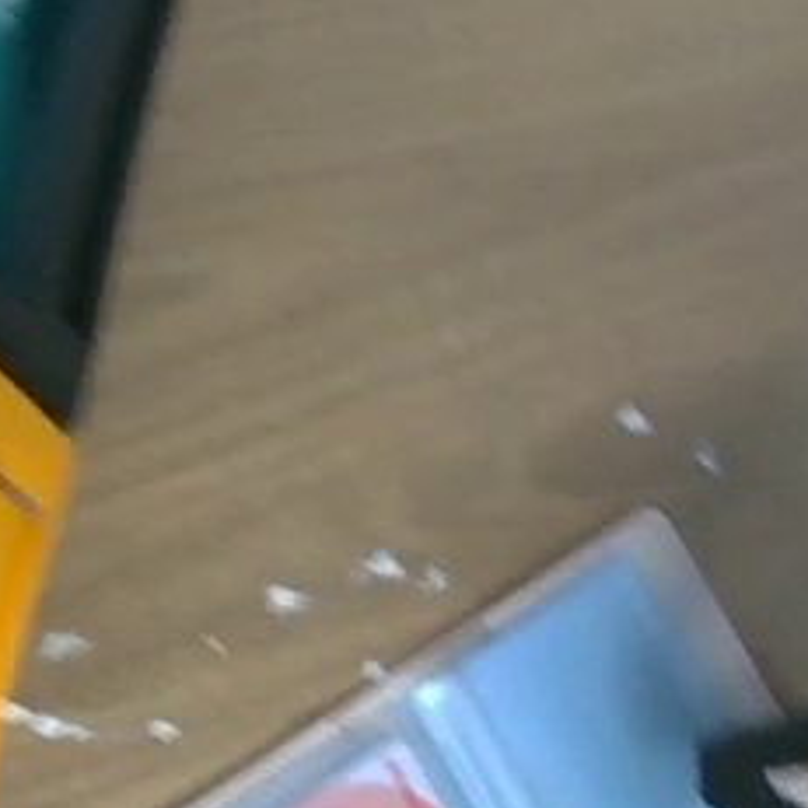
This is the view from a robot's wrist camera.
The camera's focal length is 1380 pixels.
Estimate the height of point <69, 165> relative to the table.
About 3.8 cm.
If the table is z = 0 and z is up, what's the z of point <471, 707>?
About 0.0 cm.
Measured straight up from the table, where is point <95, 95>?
About 3.7 cm.
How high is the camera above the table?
About 26.9 cm.
